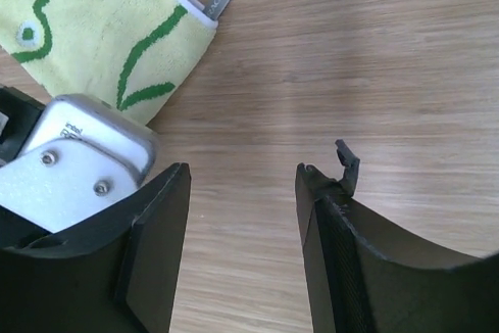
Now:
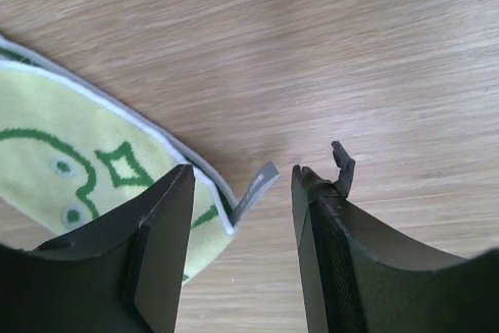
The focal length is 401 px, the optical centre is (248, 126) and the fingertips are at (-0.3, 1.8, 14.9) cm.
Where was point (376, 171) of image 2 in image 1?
[370, 99]
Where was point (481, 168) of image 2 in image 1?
[485, 107]
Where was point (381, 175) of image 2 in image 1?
[375, 105]
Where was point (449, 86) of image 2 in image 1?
[463, 7]
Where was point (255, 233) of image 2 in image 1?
[234, 161]
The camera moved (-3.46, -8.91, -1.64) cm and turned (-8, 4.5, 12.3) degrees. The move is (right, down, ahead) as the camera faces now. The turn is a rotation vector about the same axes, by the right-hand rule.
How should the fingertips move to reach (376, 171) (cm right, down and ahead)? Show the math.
Same point in image 1: (370, 99)
Lens distortion: small
Corrected for the turn = (370, 99) rotated by (8, -4.5, -12.3) degrees = (324, 21)
Parallax in y = 21 - 171 = -150 px
Pixels from centre = 21 - 126 = -105 px
Depth = (focal length * move down - pixels from centre * move ahead) / parallax = (401 * (-8.91) - (-105) * (-1.64)) / (-150) = (-3572.91 - 172.2) / (-150) = -3745.11 / (-150) = 25.0 cm
Right of the camera = (x - centre x) * depth / focal length = (376 - 248) * 25.0 / 401 = 8.0 cm
Down from the camera = (y - centre y) * depth / focal length = (171 - 126) * 25.0 / 401 = 2.8 cm
Offset = (right, down, depth) - fingertips = (8.0, 2.8, 25.0) - (-0.3, 1.8, 14.9) = (8.3, 1.0, 10.1) cm
Is that point where the fingertips would close? no
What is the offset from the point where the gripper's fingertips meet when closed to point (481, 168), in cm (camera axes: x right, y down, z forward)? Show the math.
Same point in image 1: (485, 107)
Lens distortion: small
Corrected for the turn = (485, 107) rotated by (8, -4.5, -12.3) degrees = (435, 6)
Parallax in y = 6 - 168 = -162 px
Pixels from centre = 6 - 126 = -120 px
Depth = (focal length * move down - pixels from centre * move ahead) / parallax = (401 * (-8.91) - (-120) * (-1.64)) / (-162) = (-3572.91 - 196.8) / (-162) = -3769.71 / (-162) = 23.3 cm
Right of the camera ≈ 13.7 cm
Down from the camera ≈ 2.5 cm
Offset = (right, down, depth) - fingertips = (13.7, 2.5, 23.3) - (-0.3, 1.8, 14.9) = (14.0, 0.7, 8.4) cm
Is that point where the fingertips would close? no
